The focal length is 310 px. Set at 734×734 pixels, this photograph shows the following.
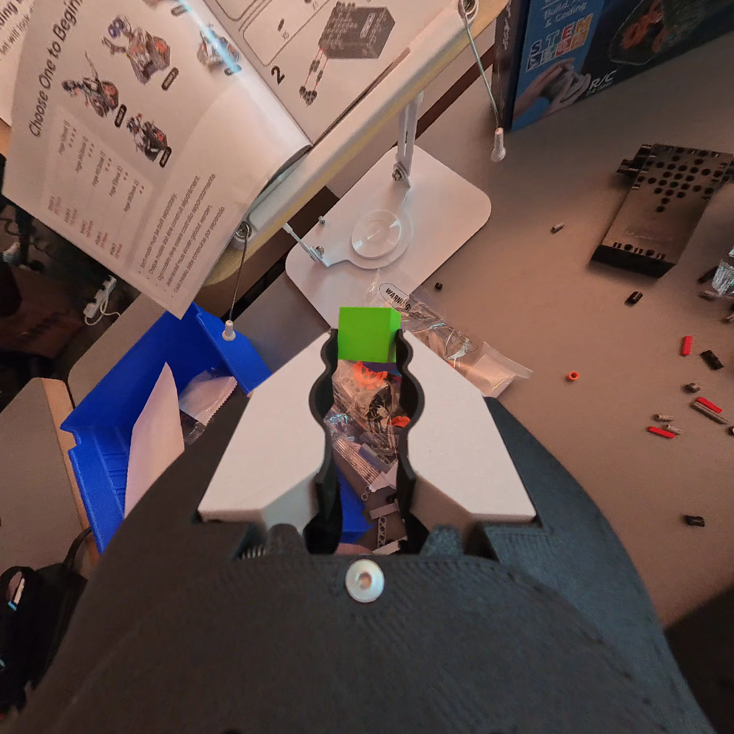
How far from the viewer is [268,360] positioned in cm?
39.5

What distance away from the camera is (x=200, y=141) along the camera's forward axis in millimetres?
171

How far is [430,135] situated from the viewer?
0.38m

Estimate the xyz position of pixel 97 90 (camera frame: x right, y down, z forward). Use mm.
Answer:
(-142, -146, 163)

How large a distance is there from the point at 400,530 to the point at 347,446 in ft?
0.31

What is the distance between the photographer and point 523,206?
0.33m

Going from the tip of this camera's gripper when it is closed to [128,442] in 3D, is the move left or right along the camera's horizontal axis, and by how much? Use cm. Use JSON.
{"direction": "left", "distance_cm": 29.8}

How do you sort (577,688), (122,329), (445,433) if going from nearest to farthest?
(577,688) < (445,433) < (122,329)

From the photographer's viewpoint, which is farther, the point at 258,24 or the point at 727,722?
the point at 727,722

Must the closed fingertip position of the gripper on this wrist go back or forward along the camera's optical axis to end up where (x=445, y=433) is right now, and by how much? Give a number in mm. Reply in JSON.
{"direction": "back", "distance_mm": 70}

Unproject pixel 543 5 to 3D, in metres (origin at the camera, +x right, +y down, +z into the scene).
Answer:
(0.136, -0.278, 0.237)

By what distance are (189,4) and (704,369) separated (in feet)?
1.39

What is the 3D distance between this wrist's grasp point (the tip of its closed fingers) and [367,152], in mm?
373

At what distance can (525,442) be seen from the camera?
79 millimetres

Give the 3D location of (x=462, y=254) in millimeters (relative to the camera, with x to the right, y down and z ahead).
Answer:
(105, -124, 339)

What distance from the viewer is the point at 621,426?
10.32 inches

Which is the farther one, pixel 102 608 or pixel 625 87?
pixel 625 87

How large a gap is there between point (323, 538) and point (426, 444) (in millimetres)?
238

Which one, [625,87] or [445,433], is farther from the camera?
[625,87]

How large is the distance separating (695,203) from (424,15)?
0.26 m

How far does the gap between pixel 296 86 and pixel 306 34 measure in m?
0.03

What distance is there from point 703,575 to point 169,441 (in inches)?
17.61

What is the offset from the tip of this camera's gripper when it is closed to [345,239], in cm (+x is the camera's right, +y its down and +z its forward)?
(-2.8, -14.5, 23.4)

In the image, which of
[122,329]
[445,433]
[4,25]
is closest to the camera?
[445,433]

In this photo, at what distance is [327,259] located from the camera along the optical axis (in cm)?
38.7

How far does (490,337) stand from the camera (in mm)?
312

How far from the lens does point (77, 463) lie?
32.8cm
